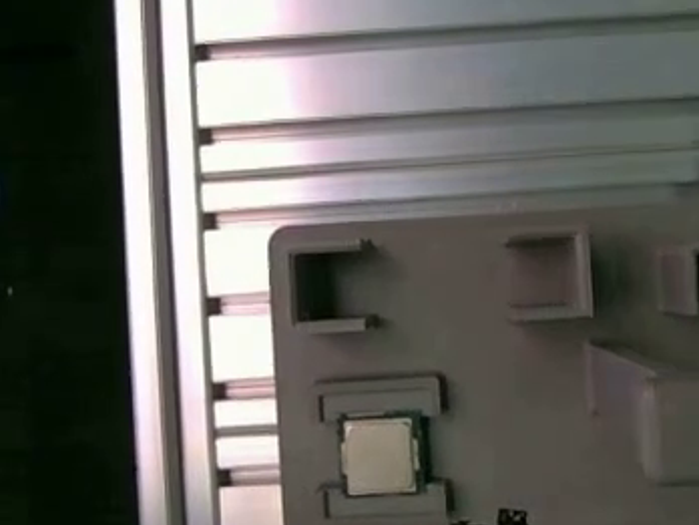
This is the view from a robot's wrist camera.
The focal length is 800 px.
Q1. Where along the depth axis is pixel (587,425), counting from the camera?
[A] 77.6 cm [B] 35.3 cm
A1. B

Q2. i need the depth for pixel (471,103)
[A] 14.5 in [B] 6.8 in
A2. A

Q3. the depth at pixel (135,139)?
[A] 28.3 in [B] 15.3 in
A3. B

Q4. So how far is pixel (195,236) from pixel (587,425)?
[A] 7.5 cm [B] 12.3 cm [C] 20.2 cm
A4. C

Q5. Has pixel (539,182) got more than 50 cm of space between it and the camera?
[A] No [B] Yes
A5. A

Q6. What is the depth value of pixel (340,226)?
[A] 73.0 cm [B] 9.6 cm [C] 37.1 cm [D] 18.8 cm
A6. C

